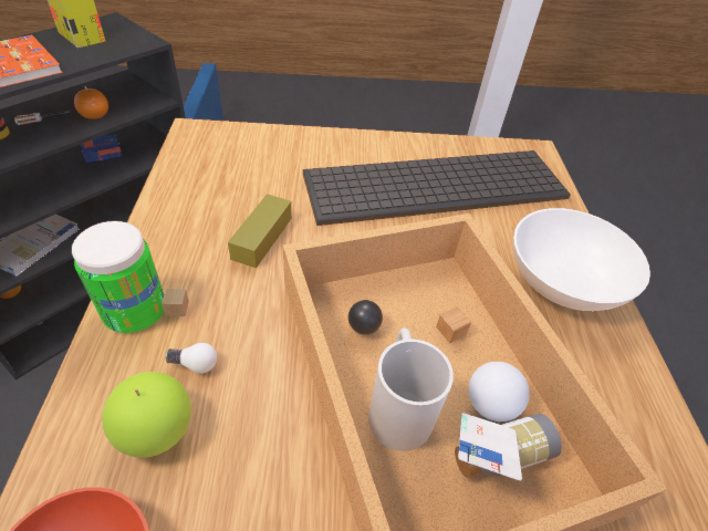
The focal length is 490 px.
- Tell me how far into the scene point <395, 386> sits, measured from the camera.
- 54.9 centimetres.
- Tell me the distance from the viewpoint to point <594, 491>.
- Maybe 49.8 centimetres.
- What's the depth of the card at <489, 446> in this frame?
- Maybe 44.9 centimetres.
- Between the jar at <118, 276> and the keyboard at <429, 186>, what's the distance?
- Estimated: 49.4 centimetres.
